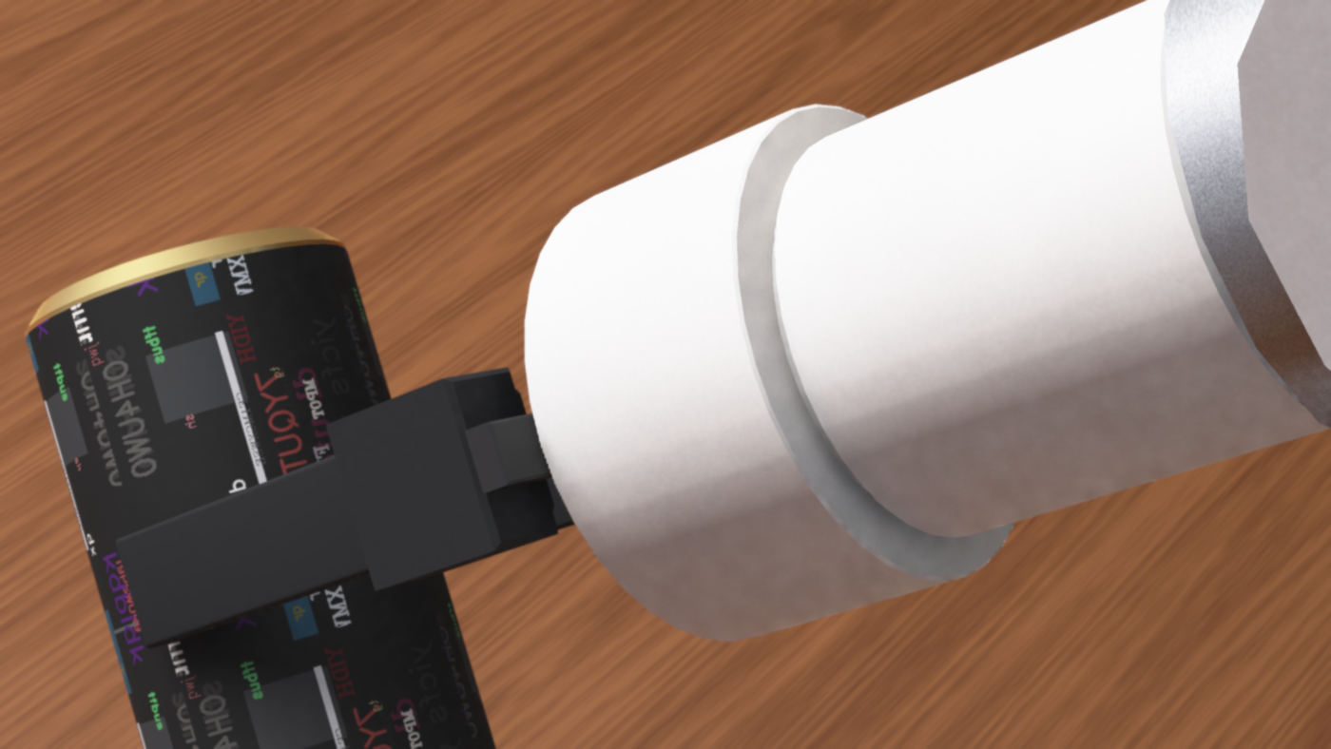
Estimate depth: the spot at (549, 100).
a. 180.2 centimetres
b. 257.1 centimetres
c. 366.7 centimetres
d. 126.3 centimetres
d
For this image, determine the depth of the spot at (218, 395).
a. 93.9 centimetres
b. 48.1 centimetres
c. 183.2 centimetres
b
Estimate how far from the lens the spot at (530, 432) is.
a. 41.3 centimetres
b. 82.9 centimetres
a
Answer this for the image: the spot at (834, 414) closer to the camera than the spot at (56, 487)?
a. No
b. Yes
b
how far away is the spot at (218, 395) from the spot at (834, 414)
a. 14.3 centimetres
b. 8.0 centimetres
a
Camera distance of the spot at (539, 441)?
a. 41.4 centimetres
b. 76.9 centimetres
a
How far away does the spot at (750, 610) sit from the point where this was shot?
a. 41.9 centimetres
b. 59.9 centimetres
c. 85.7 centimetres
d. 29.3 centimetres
a
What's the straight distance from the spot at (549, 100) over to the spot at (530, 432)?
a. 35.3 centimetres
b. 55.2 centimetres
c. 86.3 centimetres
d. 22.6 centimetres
c
